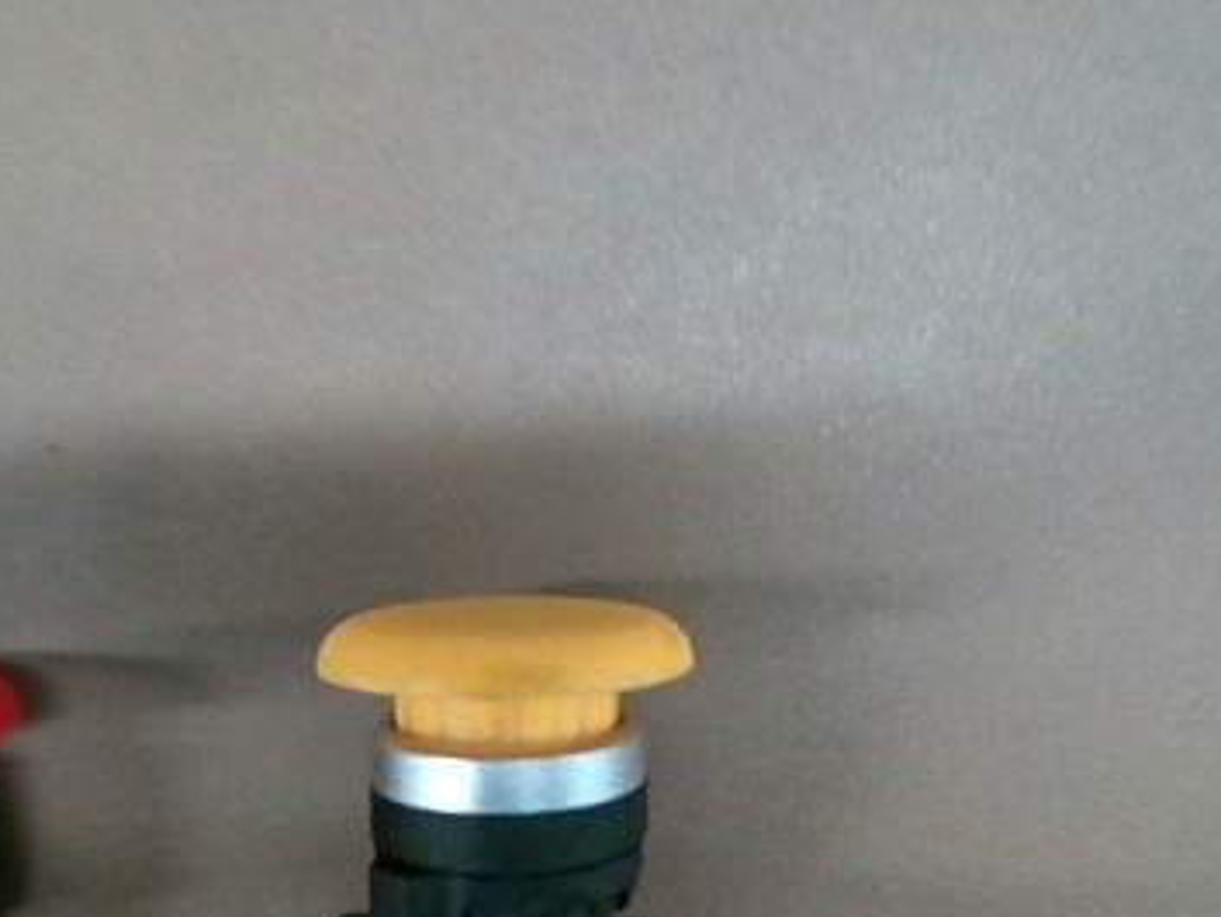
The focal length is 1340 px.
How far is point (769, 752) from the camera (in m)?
0.173
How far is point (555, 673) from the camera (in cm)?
13.5
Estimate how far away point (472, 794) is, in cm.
13.4
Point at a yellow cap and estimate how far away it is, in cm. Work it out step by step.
Position in the image: (492, 676)
Edge pixels: (319, 674), (683, 674)
Size in the image = 683 − 319 = 364 px
Actual size ≈ 3.8 cm
Distance from the camera = focal length × actual size / size in the image = 1340 × 3.8 / 364 = 14.0 cm
